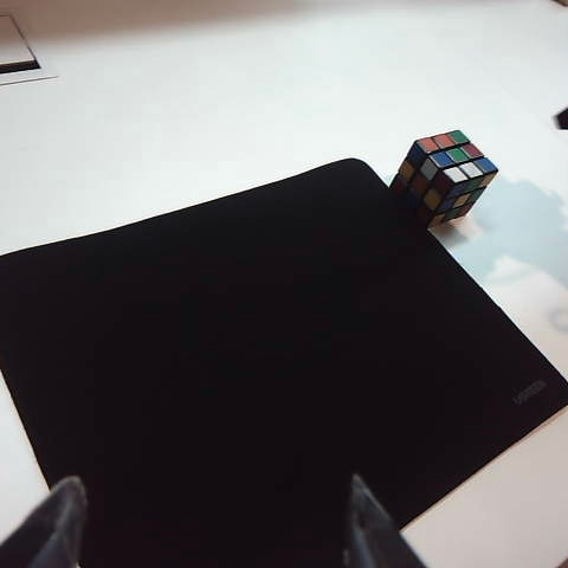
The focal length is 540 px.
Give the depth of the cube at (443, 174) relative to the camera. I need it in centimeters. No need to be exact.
Somewhere near 46 centimeters.

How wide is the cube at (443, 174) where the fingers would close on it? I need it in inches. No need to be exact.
Maybe 3 inches.

